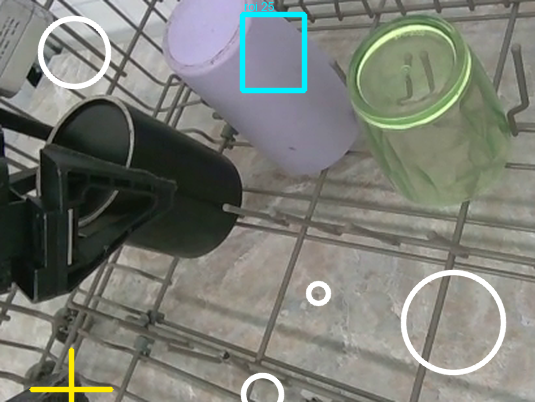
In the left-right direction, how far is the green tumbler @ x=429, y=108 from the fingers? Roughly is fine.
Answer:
right 5 centimetres
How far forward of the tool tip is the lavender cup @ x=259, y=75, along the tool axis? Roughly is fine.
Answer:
approximately 21 centimetres
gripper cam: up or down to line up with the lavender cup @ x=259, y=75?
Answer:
up
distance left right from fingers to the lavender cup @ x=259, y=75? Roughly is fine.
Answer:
left 4 centimetres
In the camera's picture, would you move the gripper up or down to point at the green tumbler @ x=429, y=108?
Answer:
up
